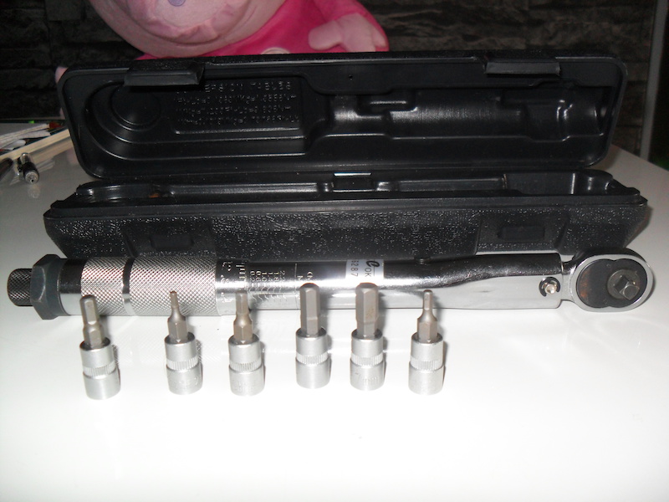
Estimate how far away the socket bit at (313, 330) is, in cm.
23.8
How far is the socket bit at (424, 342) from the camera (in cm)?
23.3
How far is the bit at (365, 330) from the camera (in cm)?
23.6
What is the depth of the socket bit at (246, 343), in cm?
23.5
